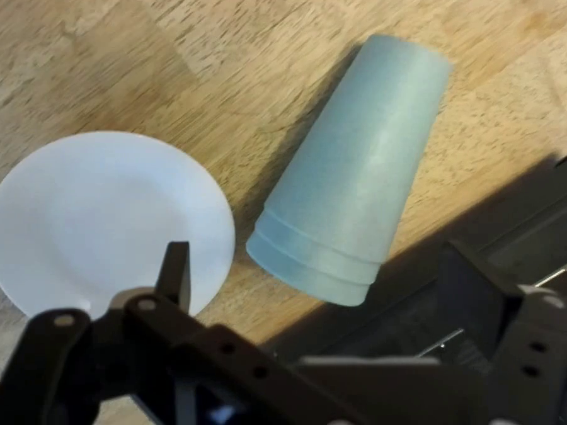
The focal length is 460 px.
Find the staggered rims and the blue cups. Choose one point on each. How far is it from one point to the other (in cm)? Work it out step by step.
Staggered rims: at (312, 262), depth ≈ 27.5 cm
Blue cups: at (351, 167), depth ≈ 27.1 cm
Offset in the image plane ≈ 6.0 cm
Depth offset = 27.5 − 27.1 = 0.4 cm
Total distance = √(offset in the image plane² + depth offset²) = √(6.0² + 0.4²) = 6.0 cm
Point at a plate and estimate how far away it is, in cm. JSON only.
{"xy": [110, 216], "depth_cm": 32.9}
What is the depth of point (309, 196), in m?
0.278
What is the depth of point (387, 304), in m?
0.355
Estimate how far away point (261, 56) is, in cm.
30.2
